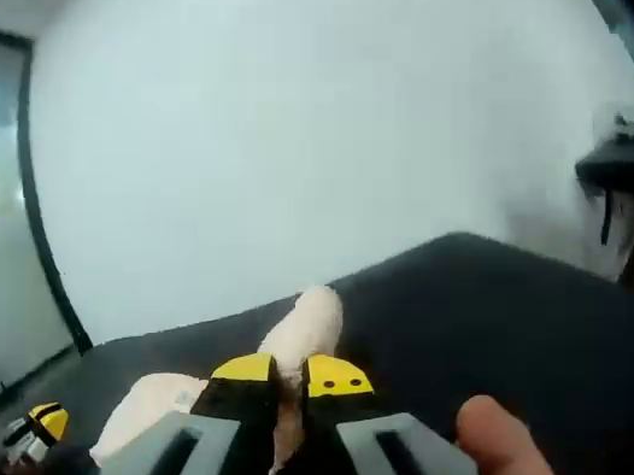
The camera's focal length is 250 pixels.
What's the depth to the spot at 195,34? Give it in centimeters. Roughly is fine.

44 centimeters.

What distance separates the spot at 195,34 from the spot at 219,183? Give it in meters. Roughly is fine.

0.42 meters.

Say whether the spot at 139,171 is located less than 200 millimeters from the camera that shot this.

No.

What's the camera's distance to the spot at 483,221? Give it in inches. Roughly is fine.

22 inches.

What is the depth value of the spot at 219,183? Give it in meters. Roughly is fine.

0.53 meters.

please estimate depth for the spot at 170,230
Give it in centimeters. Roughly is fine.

55 centimeters.

